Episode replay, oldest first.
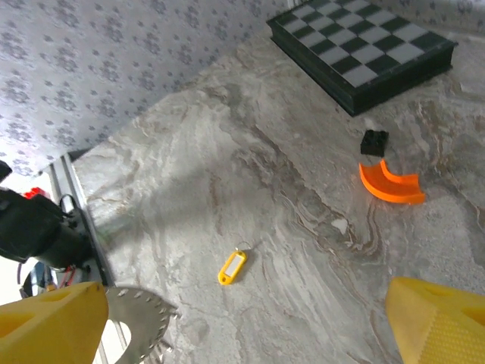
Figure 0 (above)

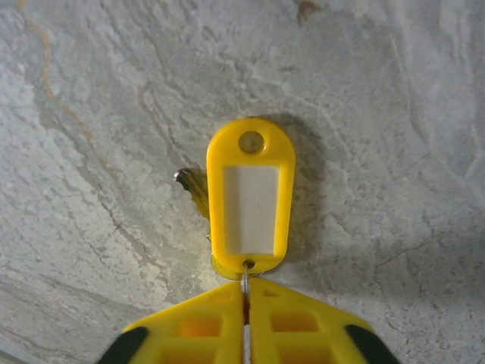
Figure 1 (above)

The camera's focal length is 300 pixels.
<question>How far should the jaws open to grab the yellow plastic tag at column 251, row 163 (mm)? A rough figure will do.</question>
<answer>22mm.</answer>
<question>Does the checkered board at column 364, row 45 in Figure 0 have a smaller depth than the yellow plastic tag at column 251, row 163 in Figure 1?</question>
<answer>No.</answer>
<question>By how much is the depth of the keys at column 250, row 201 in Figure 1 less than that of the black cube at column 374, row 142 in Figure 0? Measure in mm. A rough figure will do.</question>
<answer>329mm.</answer>
